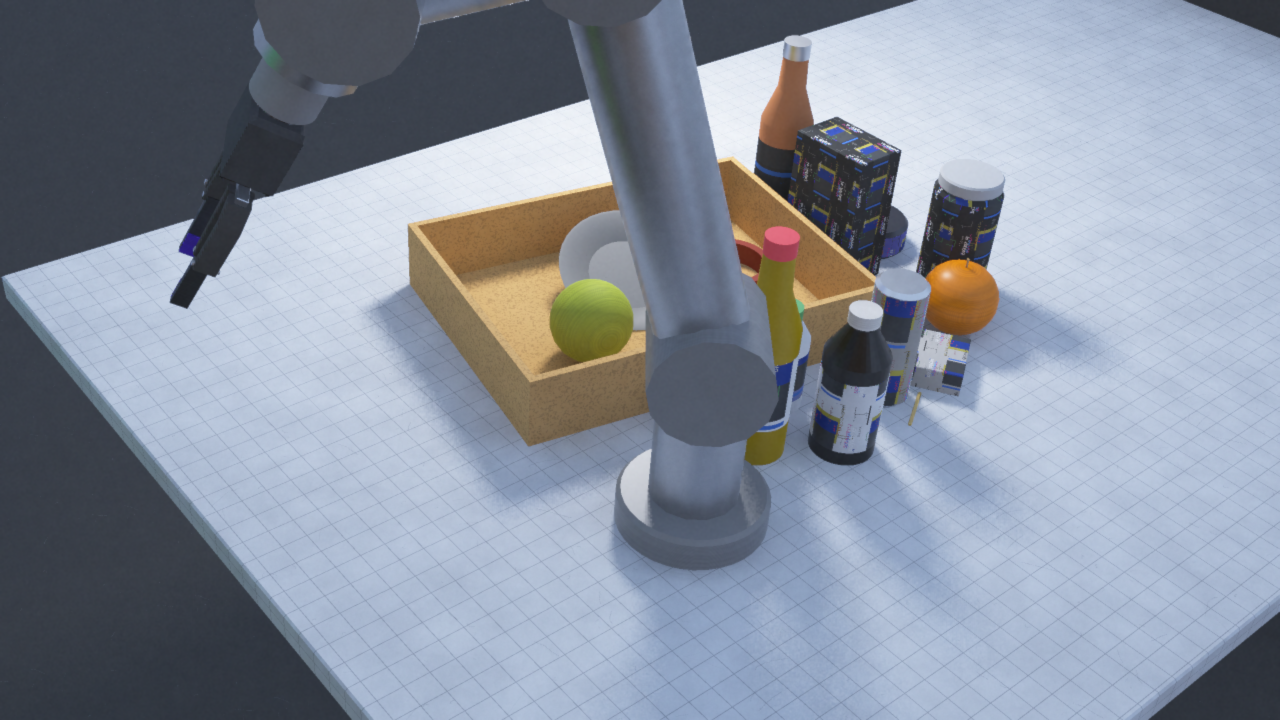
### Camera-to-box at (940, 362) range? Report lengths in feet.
Roughly 4.8 ft from the viewpoint.

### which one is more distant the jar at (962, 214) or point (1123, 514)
I think the jar at (962, 214).

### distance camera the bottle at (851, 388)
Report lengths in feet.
I'd estimate 4.3 ft.

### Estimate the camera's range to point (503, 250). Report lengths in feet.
It's 5.2 ft away.

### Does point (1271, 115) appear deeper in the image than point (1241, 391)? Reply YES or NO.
YES

